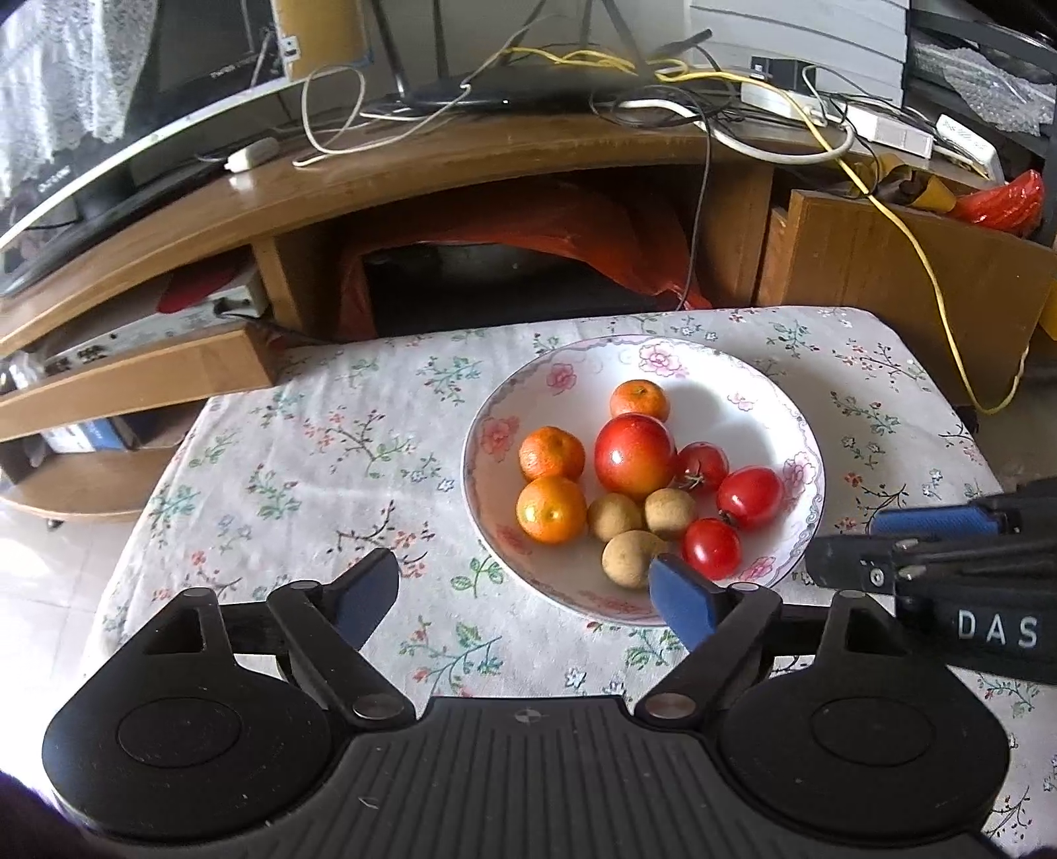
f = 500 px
If this photo were flipped vertically, which side would the plate at column 725, row 404 be on, right or left?
A. right
B. left

A. right

Would shoving the plate at column 725, row 404 rightward bring it closer to the middle of the picture?
A. no
B. yes

A. no

